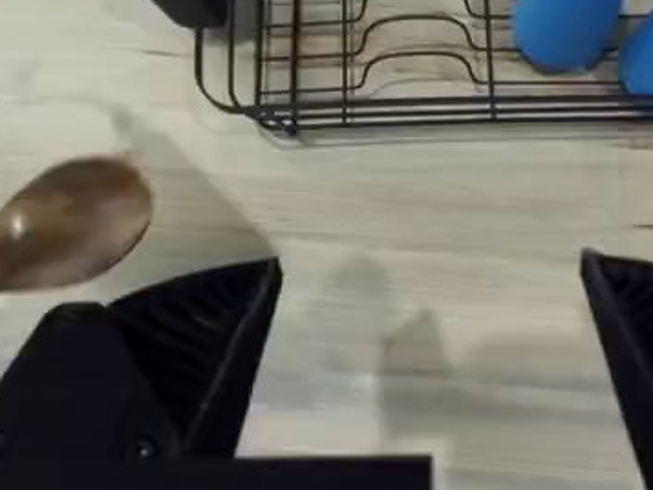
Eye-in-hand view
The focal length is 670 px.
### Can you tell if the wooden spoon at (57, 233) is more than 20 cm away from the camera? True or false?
True

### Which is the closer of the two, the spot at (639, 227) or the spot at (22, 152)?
That's the spot at (639, 227).

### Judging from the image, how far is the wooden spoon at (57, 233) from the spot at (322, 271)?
Roughly 17.6 cm.

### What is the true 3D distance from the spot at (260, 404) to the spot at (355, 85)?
That's roughly 24.3 cm.

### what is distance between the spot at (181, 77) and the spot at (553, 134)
Roughly 28.7 cm.

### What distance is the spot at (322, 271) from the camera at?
Estimated at 48.9 cm.

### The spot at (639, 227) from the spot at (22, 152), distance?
Roughly 46.2 cm in a straight line.

